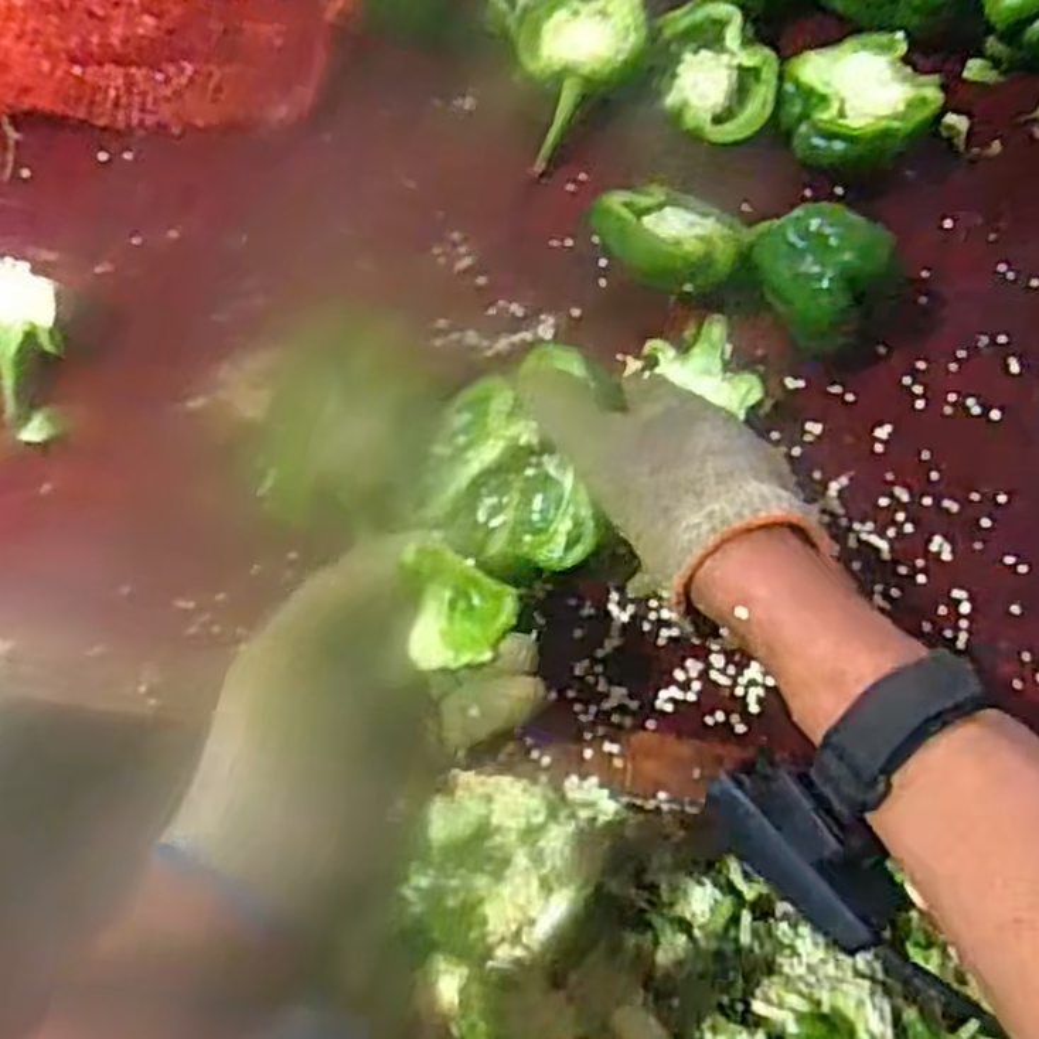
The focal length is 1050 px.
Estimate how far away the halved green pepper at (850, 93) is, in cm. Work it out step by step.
Edges: (777, 104), (944, 103)
True size ≈ 8.7 cm
Size in the image = √((944 - 777)² + (104 - 103)²) = 167 px
Distance = focal length × true size / size in the image = 1050 × 8.7 / 167 = 54.7 cm
